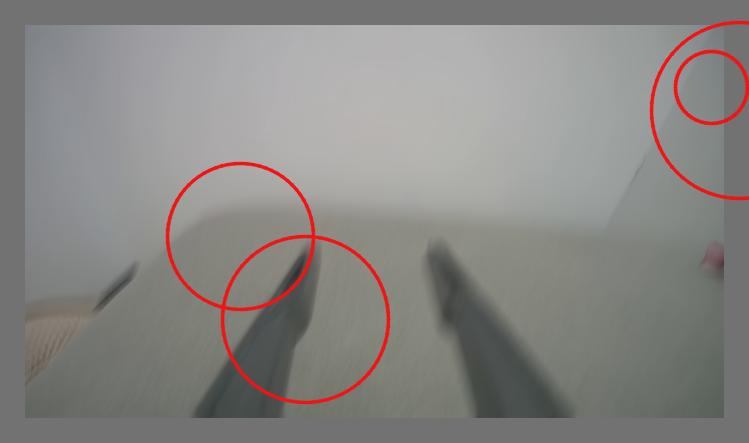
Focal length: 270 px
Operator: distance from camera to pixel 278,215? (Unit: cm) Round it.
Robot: 47 centimeters
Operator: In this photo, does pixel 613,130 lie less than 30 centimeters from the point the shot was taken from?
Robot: No
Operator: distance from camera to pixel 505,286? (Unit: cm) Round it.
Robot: 33 centimeters
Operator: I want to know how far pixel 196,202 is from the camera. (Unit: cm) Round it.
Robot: 66 centimeters
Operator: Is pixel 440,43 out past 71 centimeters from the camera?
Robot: No
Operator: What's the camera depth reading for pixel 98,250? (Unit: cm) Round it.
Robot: 72 centimeters
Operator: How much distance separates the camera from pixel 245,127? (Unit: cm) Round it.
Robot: 58 centimeters
